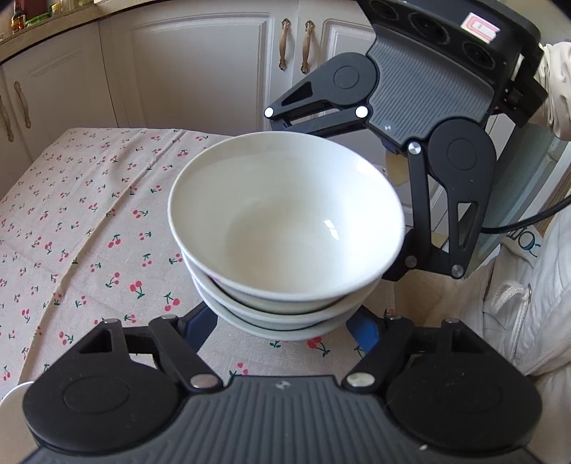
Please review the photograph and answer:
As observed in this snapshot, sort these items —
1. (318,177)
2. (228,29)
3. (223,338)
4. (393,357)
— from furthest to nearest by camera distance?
(228,29)
(223,338)
(318,177)
(393,357)

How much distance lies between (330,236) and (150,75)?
0.818 metres

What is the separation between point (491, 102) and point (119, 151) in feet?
1.365

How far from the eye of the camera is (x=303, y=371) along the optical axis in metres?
0.172

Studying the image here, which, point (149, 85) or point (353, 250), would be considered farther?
point (149, 85)

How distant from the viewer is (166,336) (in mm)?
81

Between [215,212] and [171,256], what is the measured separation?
110 mm

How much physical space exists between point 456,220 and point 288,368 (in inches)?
5.68

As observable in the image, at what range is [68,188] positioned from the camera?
27.3 cm

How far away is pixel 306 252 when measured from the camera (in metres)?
0.153

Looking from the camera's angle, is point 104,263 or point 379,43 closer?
point 379,43

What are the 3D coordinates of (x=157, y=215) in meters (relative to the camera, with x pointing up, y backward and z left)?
(0.025, -0.253, 0.129)

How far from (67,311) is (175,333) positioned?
185mm

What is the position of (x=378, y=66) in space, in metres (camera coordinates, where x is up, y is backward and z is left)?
(0.107, -0.131, -0.059)

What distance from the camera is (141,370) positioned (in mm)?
59

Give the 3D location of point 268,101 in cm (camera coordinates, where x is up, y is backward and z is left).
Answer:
(38.1, -66.1, 3.9)

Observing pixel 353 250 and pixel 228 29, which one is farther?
pixel 228 29

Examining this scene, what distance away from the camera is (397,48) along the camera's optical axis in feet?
0.387

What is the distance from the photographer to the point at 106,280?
0.659ft

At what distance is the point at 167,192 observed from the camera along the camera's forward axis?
27.4 centimetres

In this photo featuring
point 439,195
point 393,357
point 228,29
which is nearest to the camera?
point 393,357

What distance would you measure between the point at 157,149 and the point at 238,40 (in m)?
0.440

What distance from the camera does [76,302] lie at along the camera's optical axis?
18.3 centimetres
